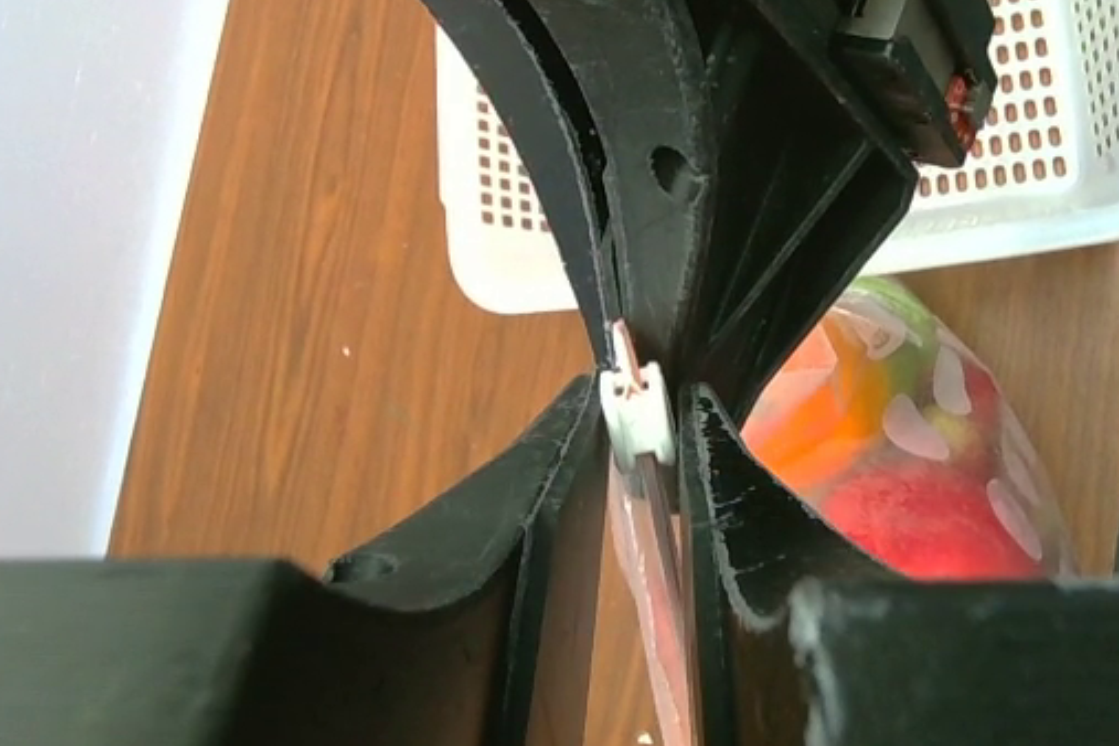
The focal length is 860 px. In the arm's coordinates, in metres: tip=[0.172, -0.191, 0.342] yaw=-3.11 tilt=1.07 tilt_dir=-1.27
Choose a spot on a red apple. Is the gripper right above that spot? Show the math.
Red apple: at (928, 519)
Going straight down, the gripper lands at: (836, 393)
Gap right in the image ≈ 0.026 m
Gap up in the image ≈ -0.036 m
Image right, in the arm's axes = (cos(yaw), sin(yaw)) = (cos(-3.11), sin(-3.11)) = (-1.000, -0.032)
Image up, in the arm's axes = (-sin(yaw), cos(yaw)) = (0.032, -1.000)
Move = gap right × image right + gap up × image up = 0.026 × (-1.000, -0.032) + (-0.036) × (0.032, -1.000) = (-0.027, 0.035) m
Target = tip + move = (0.172, -0.191) + (-0.027, 0.035) = (0.145, -0.156) m
Length of the move = √((-0.027)² + 0.035²) = 0.044 m
Lined up (within 0.02 m)? 0.044 ≥ 0.02, so no
